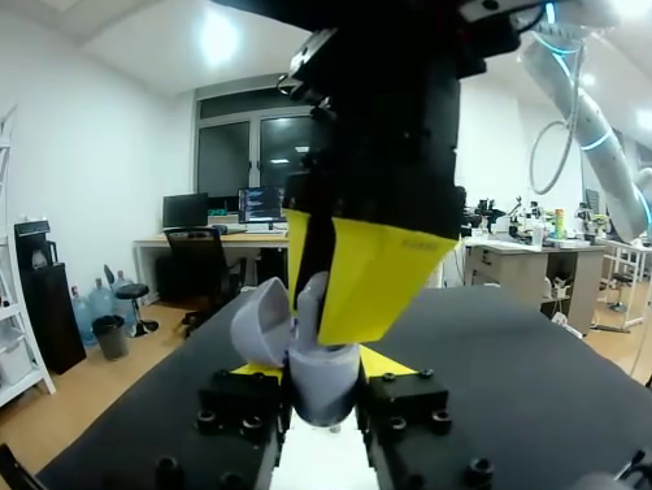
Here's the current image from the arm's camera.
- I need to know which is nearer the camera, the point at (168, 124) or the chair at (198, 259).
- The chair at (198, 259)
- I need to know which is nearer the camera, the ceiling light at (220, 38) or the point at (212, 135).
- The ceiling light at (220, 38)
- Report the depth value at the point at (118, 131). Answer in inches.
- 75.0 inches
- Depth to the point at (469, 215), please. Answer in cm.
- 168.8 centimetres
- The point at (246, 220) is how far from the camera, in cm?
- 254.3 centimetres
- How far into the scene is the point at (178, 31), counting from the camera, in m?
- 1.484 metres
